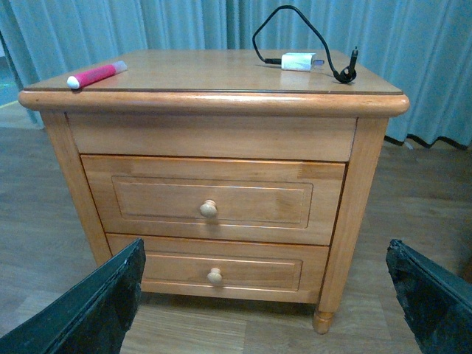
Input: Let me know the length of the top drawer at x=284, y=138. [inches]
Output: 14.8
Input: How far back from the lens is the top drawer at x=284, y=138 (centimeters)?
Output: 37.7
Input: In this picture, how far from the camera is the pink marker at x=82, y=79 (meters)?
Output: 0.369
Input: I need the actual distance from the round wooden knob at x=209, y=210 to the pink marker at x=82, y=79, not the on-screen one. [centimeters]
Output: 24.0
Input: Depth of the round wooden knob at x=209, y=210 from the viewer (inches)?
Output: 17.0
